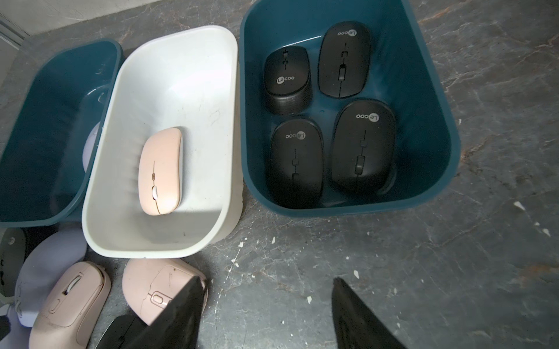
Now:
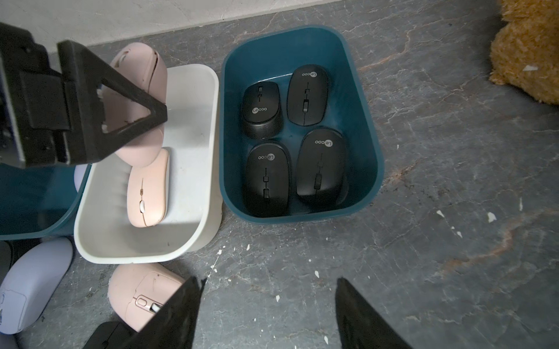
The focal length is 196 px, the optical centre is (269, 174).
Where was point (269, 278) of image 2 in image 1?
[299, 276]
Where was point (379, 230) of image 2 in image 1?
[435, 224]
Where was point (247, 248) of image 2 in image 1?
[272, 241]
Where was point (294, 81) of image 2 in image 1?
[327, 43]
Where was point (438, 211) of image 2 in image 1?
[517, 203]
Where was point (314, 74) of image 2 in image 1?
[354, 33]
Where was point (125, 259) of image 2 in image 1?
[137, 253]
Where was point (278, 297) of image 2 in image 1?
[309, 298]
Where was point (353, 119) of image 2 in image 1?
[407, 86]
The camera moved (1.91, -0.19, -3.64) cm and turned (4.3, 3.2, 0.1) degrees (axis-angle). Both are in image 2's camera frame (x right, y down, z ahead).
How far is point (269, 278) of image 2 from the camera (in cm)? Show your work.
Same point in image 1: (299, 276)
Lens distortion: small, but non-square pixels can throw off triangulation
Depth by eye ~ 22.7 cm
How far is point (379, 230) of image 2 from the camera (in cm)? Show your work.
Same point in image 1: (435, 224)
Lens distortion: small
Without the rotation = (435, 224) rotated by (-4.3, -3.2, -0.1) degrees = (420, 237)
Shift in x = 420 - 379 = 41 px
Pixels from centre = 420 - 269 = 151 px
Depth = (focal length * move right - pixels from centre * move ahead) / shift = (196 * 1.91 - 151 * (-3.64)) / 41 = (374.36 - (-549.64)) / 41 = 924 / 41 = 22.5 cm
